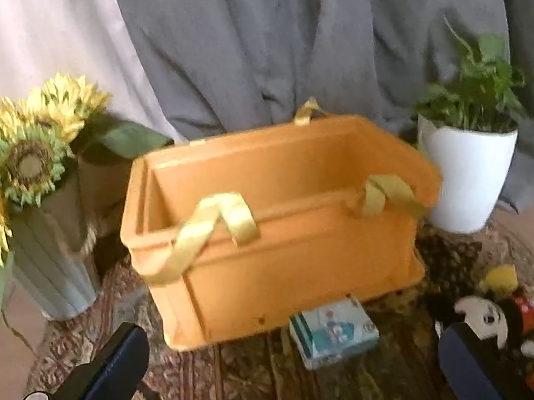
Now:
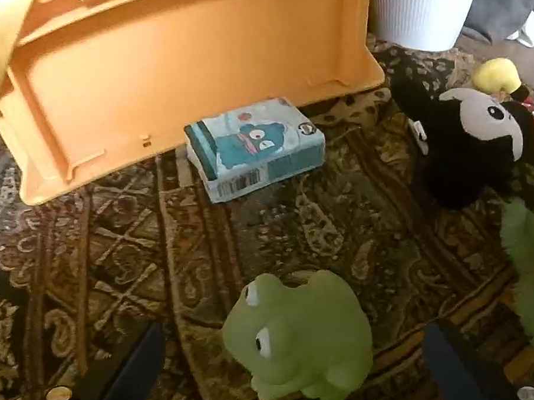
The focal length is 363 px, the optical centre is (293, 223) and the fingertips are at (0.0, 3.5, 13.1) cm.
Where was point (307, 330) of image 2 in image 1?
out of view
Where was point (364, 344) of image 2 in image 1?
out of view
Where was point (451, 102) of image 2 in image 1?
[459, 314]
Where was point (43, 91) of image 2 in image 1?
[198, 285]
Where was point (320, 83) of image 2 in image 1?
[378, 282]
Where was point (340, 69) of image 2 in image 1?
[393, 273]
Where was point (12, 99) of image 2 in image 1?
[175, 286]
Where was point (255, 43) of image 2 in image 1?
[339, 262]
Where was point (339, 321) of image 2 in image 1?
out of view
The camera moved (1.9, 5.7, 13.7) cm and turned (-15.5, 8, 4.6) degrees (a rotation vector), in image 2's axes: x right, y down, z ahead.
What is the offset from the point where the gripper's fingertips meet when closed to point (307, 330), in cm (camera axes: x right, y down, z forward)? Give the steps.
Same point in image 1: out of view, so can't triangulate
Estimated depth: about 12.0 cm
Right of the camera: about 0.5 cm
Down from the camera: about 3.7 cm
Offset = (right, down, depth) - fingertips = (0.5, 3.7, 12.0) - (0.0, 3.5, 13.1) = (0.5, 0.2, -1.1) cm
Is that point where the fingertips would close? yes
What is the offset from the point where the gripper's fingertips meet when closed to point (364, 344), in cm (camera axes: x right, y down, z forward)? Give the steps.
Same point in image 1: out of view, so can't triangulate
Estimated depth: about 13.4 cm
Right of the camera: about 2.8 cm
Down from the camera: about 4.8 cm
Offset = (right, down, depth) - fingertips = (2.8, 4.8, 13.4) - (0.0, 3.5, 13.1) = (2.8, 1.3, 0.3) cm
Is that point where the fingertips would close? maybe
